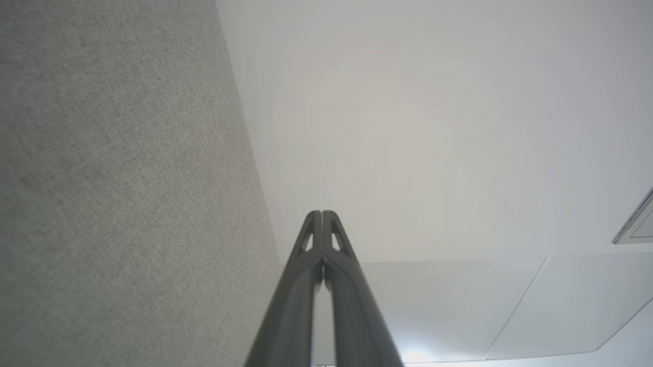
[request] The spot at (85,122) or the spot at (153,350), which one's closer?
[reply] the spot at (85,122)
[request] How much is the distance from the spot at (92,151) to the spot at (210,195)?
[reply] 0.124 metres
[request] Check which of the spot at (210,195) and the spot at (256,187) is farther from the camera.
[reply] the spot at (256,187)
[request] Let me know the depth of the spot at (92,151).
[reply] 0.134 metres
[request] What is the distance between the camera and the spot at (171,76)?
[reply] 0.202 metres
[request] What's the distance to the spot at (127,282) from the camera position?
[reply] 0.152 metres
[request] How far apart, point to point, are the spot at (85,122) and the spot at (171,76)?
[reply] 0.089 metres
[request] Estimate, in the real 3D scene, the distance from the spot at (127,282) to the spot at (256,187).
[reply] 0.253 metres
